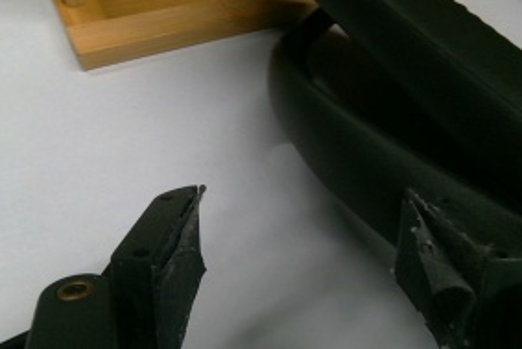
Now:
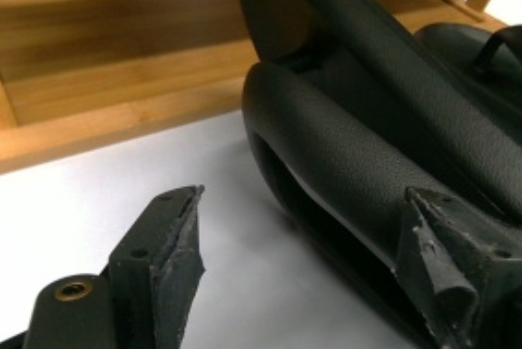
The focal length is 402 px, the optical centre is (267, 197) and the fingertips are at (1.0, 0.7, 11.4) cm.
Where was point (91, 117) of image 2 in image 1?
[181, 12]
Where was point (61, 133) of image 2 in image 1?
[153, 27]
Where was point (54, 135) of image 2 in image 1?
[146, 29]
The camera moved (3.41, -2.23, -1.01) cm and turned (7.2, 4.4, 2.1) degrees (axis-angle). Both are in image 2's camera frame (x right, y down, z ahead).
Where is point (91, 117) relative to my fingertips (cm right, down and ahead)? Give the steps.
In image 1: (181, 12)
Lens distortion: small
With the camera's turn undone = (181, 12) rotated by (-7.2, -4.4, -2.1) degrees = (147, 71)
Disparity in x = 147 − 91 = 56 px
Pixels from centre = 147 − 267 = -120 px
Depth = (focal length × move right − pixels from centre × move ahead) / disparity = (402 × 3.41 − (-120) × (-1.01)) / 56 = (1370.82 − 121.2) / 56 = 1249.62 / 56 = 22.3 cm
Right of the camera = (x − centre x) × depth / focal length = (91 − 267) × 22.3 / 402 = -9.8 cm
Down from the camera = (y − centre y) × depth / focal length = (117 − 197) × 22.3 / 402 = -4.4 cm
Offset = (right, down, depth) − fingertips = (-9.8, -4.4, 22.3) − (1.0, 0.7, 11.4) = (-10.8, -5.1, 10.9) cm
Between the fingers? no
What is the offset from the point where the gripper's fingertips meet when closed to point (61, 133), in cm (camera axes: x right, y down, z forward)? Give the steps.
In image 1: (153, 27)
Lens distortion: small
With the camera's turn undone = (153, 27) rotated by (-7.2, -4.4, -2.1) degrees = (119, 85)
Disparity in x = 119 − 61 = 58 px
Pixels from centre = 119 − 267 = -148 px
Depth = (focal length × move right − pixels from centre × move ahead) / disparity = (402 × 3.41 − (-148) × (-1.01)) / 58 = (1370.82 − 149.48) / 58 = 1221.34 / 58 = 21.1 cm
Right of the camera = (x − centre x) × depth / focal length = (61 − 267) × 21.1 / 402 = -10.8 cm
Down from the camera = (y − centre y) × depth / focal length = (133 − 197) × 21.1 / 402 = -3.4 cm
Offset = (right, down, depth) − fingertips = (-10.8, -3.4, 21.1) − (1.0, 0.7, 11.4) = (-11.8, -4.1, 9.7) cm
Between the fingers? no
